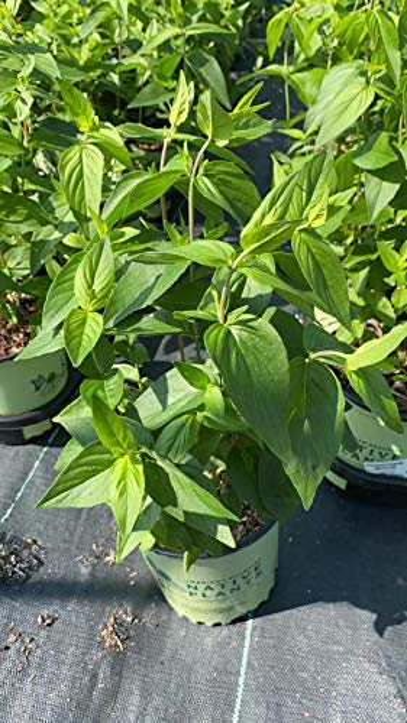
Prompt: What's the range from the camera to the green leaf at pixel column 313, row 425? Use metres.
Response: Approximately 0.979m.

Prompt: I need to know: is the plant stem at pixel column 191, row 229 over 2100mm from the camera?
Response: No

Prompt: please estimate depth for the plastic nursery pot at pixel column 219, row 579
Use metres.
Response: It's roughly 1.306m from the lens.

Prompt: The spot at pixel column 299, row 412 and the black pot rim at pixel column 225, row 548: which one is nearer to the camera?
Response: The closer one is the spot at pixel column 299, row 412.

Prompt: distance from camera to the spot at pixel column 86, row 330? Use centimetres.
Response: The camera is 98.8cm from the spot at pixel column 86, row 330.

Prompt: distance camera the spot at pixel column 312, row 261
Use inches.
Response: 36.6in or so.

